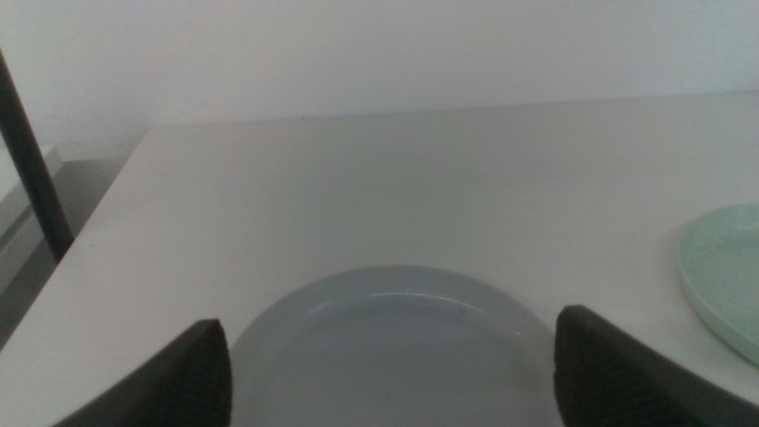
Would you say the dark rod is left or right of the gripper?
left
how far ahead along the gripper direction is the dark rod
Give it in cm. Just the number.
28.6
